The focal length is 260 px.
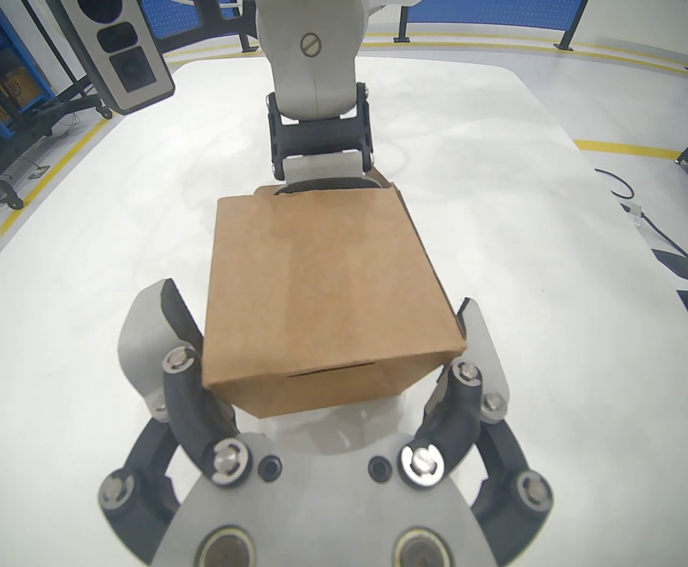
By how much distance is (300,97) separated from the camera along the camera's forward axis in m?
0.114

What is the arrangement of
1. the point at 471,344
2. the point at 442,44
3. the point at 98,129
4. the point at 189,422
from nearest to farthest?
the point at 189,422, the point at 471,344, the point at 98,129, the point at 442,44

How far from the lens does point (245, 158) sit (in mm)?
278

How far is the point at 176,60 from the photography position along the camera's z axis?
238.1cm

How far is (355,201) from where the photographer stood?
0.114m

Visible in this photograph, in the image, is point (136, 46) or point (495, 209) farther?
point (495, 209)

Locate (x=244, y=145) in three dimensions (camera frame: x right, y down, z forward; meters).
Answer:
(-0.097, -0.164, 0.291)

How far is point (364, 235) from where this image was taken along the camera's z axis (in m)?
0.103

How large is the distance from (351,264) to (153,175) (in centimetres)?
28.5

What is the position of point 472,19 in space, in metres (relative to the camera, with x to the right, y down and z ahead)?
(1.263, -2.363, 2.040)

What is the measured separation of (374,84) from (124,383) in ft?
1.535

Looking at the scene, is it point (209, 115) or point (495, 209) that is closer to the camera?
point (495, 209)

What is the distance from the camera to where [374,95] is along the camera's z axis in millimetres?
353

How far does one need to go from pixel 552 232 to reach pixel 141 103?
0.999ft

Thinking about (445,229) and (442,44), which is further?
(442,44)

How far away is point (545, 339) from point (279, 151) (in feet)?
0.643

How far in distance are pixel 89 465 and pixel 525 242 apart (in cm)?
33.3

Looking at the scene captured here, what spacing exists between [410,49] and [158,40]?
285.8 centimetres

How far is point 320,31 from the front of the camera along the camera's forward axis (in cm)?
9.8

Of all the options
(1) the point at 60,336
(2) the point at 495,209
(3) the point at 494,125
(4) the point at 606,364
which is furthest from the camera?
(3) the point at 494,125

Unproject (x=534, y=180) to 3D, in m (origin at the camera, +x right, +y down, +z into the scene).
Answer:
(0.208, -0.110, 0.249)

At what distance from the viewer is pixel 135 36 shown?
108 millimetres

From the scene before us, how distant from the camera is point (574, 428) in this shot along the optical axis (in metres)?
0.132
